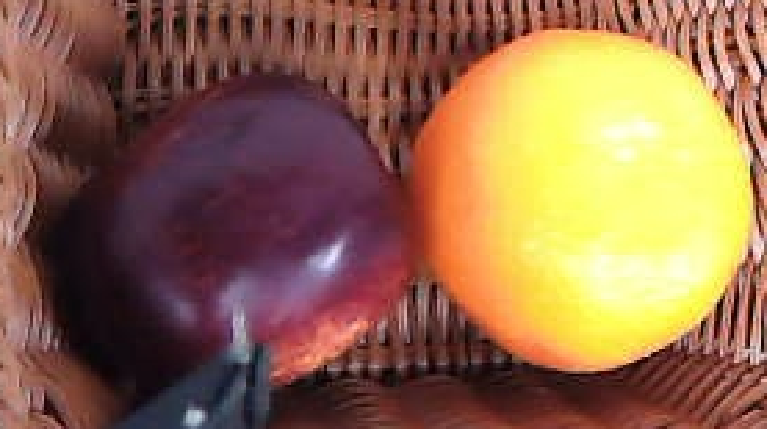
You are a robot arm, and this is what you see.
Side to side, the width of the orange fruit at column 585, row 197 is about 7.3cm.
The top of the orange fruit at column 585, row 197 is 7.4cm above the tabletop.
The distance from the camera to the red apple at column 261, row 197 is 23.7cm.
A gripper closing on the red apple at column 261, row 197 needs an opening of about 6.6cm.
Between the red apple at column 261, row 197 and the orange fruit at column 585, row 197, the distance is 6.6cm.
